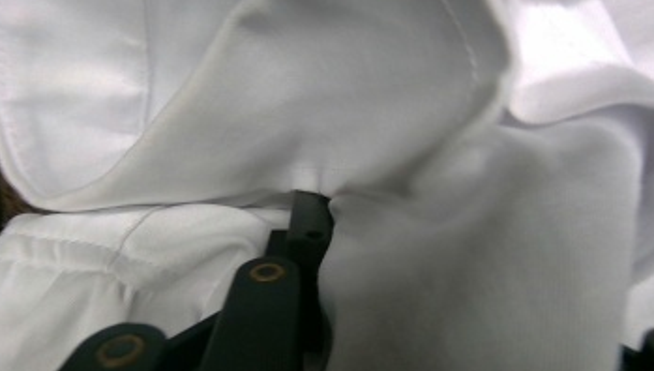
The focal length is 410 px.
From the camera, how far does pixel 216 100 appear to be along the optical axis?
101mm

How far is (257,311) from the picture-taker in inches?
2.51

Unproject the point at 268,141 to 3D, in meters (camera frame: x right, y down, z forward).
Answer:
(-0.015, -0.012, 0.107)

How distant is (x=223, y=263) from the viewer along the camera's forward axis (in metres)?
0.108

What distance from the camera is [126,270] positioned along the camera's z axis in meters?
0.113

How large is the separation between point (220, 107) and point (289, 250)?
0.041 meters

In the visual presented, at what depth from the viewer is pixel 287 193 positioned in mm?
117

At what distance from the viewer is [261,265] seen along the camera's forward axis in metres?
0.076

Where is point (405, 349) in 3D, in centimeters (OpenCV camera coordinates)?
(1.2, 2.5, 6.3)

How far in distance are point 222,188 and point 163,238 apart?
0.071 ft

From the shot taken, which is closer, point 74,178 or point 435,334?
point 435,334

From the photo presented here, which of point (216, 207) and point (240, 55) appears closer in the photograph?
point (240, 55)

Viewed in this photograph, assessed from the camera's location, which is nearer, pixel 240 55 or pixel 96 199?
pixel 240 55

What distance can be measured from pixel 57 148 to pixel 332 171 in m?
0.095

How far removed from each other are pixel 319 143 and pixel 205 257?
0.143 ft

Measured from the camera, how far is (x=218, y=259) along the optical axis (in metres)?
0.110

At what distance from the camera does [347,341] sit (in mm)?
67

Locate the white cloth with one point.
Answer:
[452, 274]
